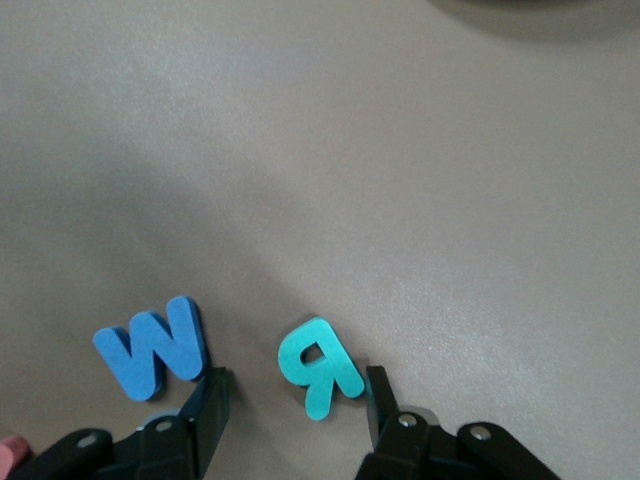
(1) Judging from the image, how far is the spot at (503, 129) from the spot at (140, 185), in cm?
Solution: Roughly 15.8cm.
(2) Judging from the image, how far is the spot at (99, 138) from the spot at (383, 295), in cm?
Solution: Roughly 13.5cm.
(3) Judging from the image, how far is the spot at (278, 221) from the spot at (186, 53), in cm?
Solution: Roughly 8.2cm.
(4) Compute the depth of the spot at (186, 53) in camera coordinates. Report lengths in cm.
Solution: Roughly 16.3cm.
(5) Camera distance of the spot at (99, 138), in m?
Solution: Roughly 0.159m.
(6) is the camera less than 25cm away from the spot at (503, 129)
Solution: Yep.
